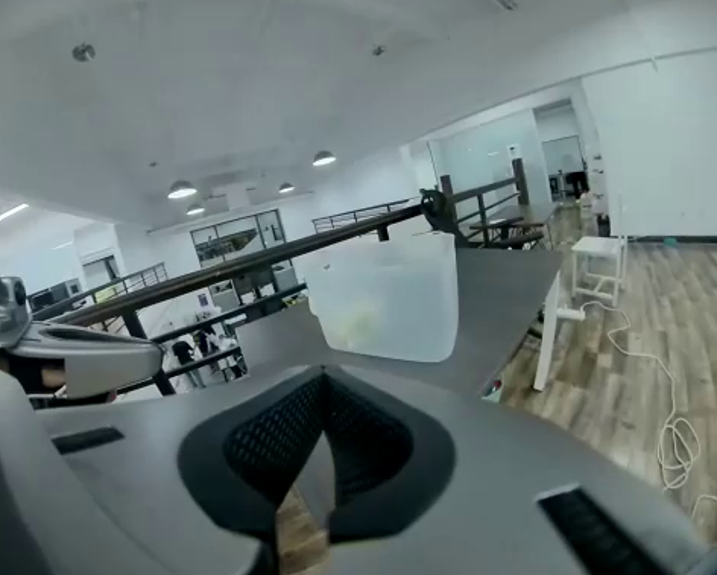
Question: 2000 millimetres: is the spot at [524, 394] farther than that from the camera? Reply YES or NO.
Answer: NO

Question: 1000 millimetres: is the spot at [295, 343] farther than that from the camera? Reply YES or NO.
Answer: NO

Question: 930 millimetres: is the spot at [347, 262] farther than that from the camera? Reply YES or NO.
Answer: NO

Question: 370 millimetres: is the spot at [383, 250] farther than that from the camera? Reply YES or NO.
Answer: YES

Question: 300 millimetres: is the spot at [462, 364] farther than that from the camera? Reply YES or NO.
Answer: YES

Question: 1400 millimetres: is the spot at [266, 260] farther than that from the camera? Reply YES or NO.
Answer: NO

